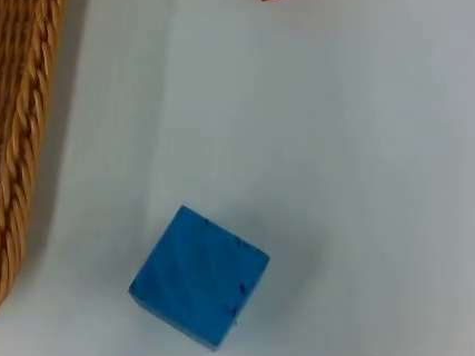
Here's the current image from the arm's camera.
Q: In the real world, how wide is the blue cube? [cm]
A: Looks like 5 cm.
